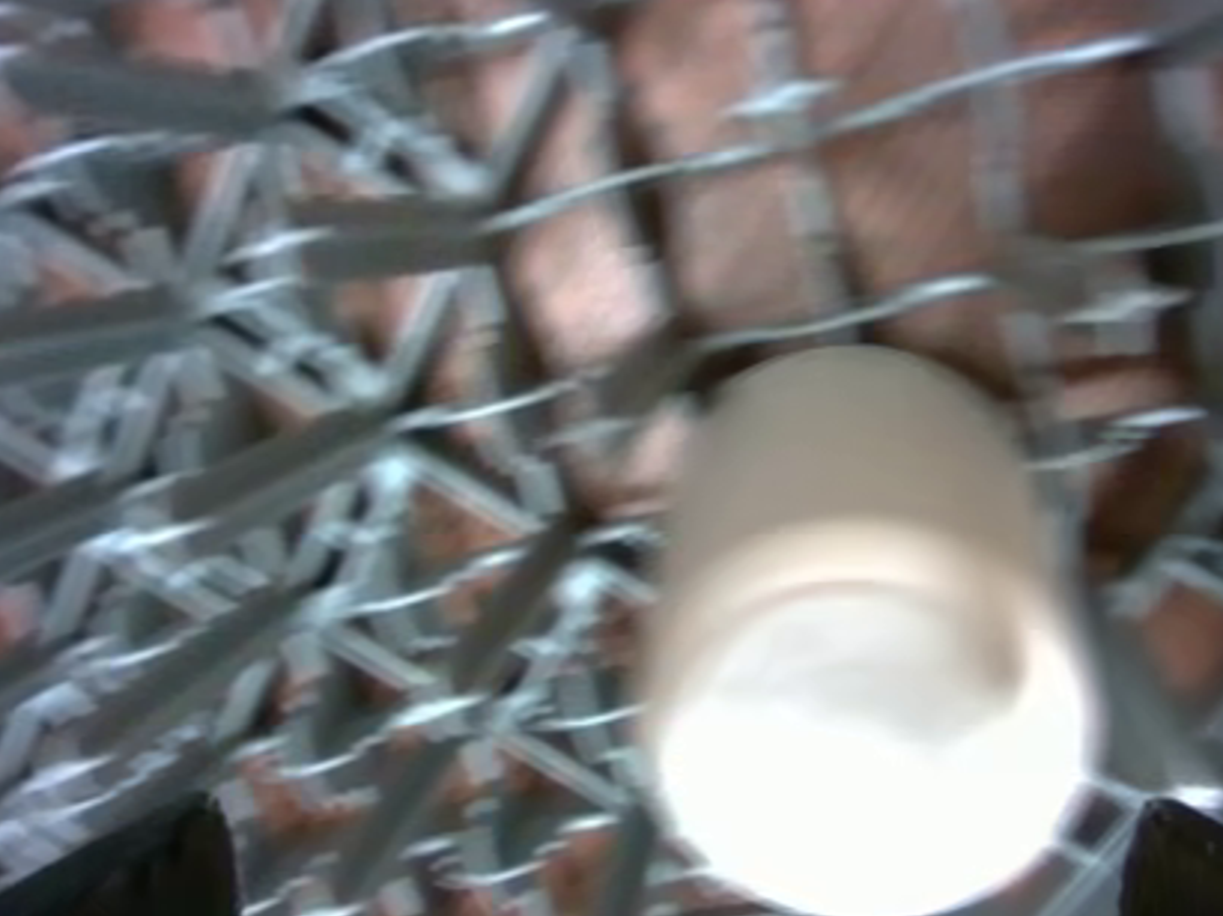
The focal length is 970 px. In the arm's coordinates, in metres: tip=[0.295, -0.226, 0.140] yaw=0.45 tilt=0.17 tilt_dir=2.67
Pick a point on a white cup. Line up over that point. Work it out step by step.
White cup: pixel (863, 634)
Where the gripper would land: (712, 632)
Error right in the image ≈ 0.022 m
Error up in the image ≈ 0.003 m
Image right, in the arm's axes = (cos(yaw), sin(yaw)) = (cos(0.45), sin(0.45)) = (0.900, 0.435)
Image up, in the arm's axes = (-sin(yaw), cos(yaw)) = (-0.435, 0.900)
Move = error right · image right + error up · image up = 0.022 · (0.900, 0.435) + 0.003 · (-0.435, 0.900) = (0.018, 0.012) m
Goal = tip + move = (0.295, -0.226) + (0.018, 0.012) = (0.313, -0.214) m
Length of the move = √(0.018² + 0.012²) = 0.022 m
Lined up already (within 0.02 m)? 0.022 ≥ 0.02, so no
